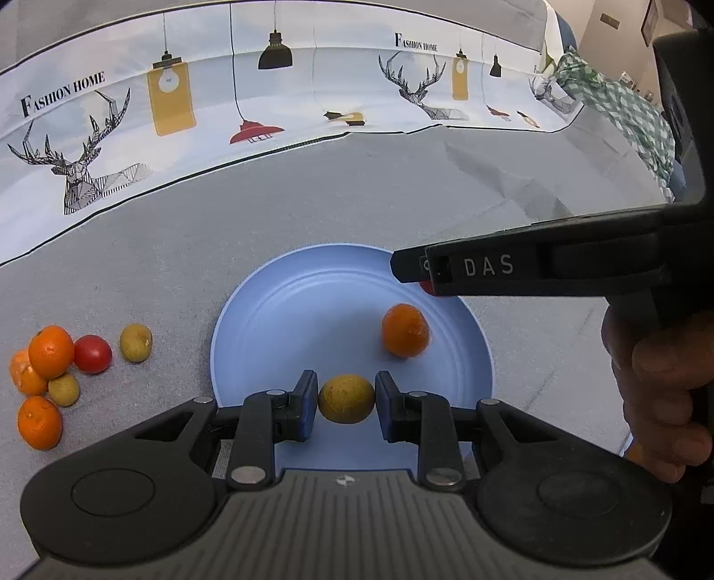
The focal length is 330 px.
Give me the direct distance from the yellow-green fruit @ column 346, row 398 to the blue plate @ column 285, row 312. Roughly is fine.
Answer:
127 mm.
How far away from the viewer does the red tomato @ column 92, row 353 sit? Roughly is fine.
Answer:
184 mm.
How far does the red tomato @ column 92, row 353 sit from the orange @ column 405, row 330? Roughly is fine.
Answer:
229 mm.
Depth comparison between the spot at pixel column 395, row 517 and the blue plate @ column 285, row 312: which is farther?
Answer:
The blue plate @ column 285, row 312.
Is the separation between the printed deer-and-lamp cloth @ column 222, row 103 and the camera under 970 mm?
Answer:
Yes.
For this image, determine the depth of the orange @ column 405, row 330. Roughly is fine.
Answer:
229 mm.
How much depth separates the yellow-green fruit @ column 346, row 398 from the spot at pixel column 445, row 309? Roughly is fine.
Answer:
132 mm.
Find the distance between the spot at pixel column 414, row 29 and the camera. Roughly is fine.
Answer:
487 mm.
